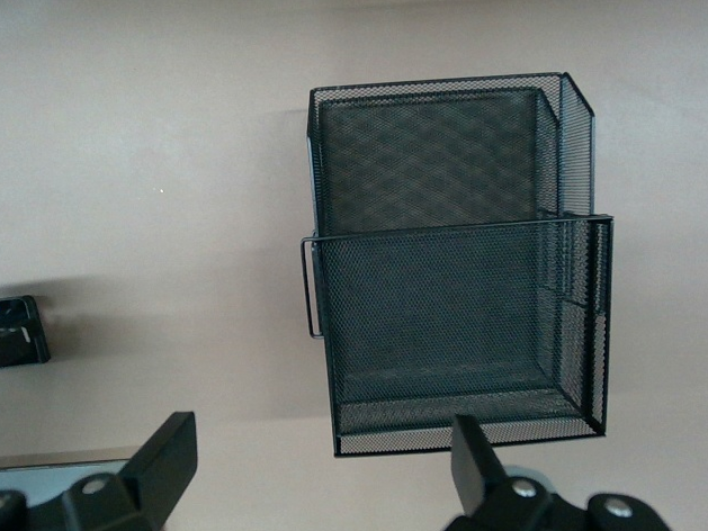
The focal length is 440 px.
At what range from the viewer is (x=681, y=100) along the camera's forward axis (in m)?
0.475

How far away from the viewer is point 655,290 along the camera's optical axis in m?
0.513

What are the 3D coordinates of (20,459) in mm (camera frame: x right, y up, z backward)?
(-423, -247, -551)

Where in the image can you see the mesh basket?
(455, 230)

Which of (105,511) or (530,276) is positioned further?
(530,276)

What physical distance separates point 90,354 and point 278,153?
336 millimetres

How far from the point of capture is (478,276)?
1.638 feet

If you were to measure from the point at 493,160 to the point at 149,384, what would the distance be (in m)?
0.489

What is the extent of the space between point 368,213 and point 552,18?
286mm

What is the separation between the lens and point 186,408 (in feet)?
1.768

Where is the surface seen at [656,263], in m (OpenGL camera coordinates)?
(0.358, 0.002, -0.507)

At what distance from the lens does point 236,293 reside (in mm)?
514

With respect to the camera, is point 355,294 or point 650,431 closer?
point 355,294

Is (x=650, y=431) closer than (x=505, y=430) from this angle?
No

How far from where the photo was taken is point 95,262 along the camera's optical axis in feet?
1.672

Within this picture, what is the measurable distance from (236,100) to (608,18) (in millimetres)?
410

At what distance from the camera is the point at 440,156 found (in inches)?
19.10

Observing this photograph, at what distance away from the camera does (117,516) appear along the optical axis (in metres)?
0.095
